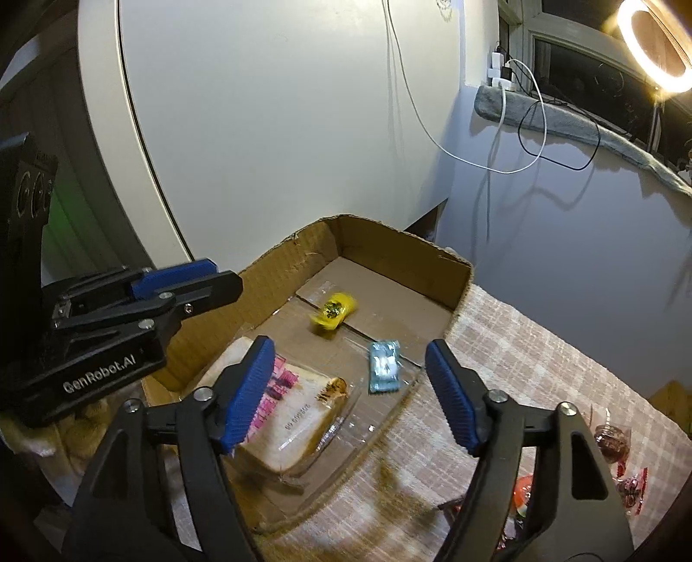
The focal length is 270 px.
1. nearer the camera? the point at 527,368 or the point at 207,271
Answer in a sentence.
Measured from the camera, the closer of the point at 527,368 and the point at 207,271 is the point at 207,271.
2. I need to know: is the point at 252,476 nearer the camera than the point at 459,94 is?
yes
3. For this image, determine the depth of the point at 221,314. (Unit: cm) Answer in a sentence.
The point at 221,314 is at a depth of 22.0 cm.
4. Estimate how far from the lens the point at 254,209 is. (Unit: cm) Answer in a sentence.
The range from the camera to the point at 254,209 is 29.3 cm.
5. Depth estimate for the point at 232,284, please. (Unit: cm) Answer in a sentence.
The depth of the point at 232,284 is 13.5 cm.
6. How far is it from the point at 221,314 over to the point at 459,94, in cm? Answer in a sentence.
The point at 459,94 lies at a distance from the point at 221,314 of about 64.4 cm.
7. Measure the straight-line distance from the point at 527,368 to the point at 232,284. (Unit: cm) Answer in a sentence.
The vector from the point at 527,368 to the point at 232,284 has a length of 25.5 cm.
